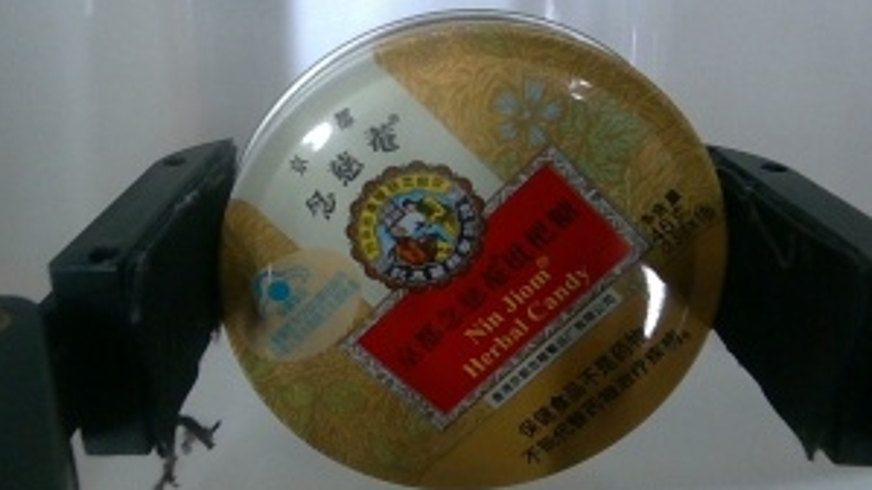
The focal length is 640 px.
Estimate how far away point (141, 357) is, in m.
0.07
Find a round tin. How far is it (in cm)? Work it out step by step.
Location: (473, 226)
Edges: (226, 250), (721, 250)
Size in the image = 721 - 226 = 495 px
Real size ≈ 6.6 cm
Distance from the camera = focal length * real size / size in the image = 640 * 6.6 / 495 = 8.5 cm
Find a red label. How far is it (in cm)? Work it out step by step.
Location: (456, 328)
Edges: (402, 383), (600, 198)
Size in the image = sqrt((600 - 402)^2 + (383 - 198)^2) = 271 px
Real size ≈ 3.6 cm
Distance from the camera = focal length * real size / size in the image = 640 * 3.6 / 271 = 8.5 cm
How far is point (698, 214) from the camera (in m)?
0.08
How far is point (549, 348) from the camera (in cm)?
8.5
